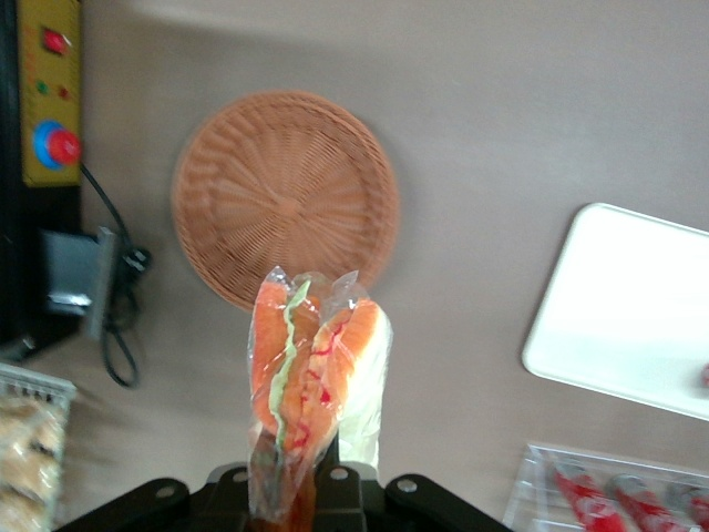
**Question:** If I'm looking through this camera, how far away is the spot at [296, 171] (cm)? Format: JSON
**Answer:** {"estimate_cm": 58.4}

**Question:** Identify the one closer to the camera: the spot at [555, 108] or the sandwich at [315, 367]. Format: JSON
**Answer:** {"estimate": "sandwich at [315, 367]"}

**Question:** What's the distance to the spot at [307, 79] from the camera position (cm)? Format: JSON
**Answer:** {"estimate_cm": 56.9}

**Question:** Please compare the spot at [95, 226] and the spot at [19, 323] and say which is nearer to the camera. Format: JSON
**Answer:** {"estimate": "spot at [19, 323]"}

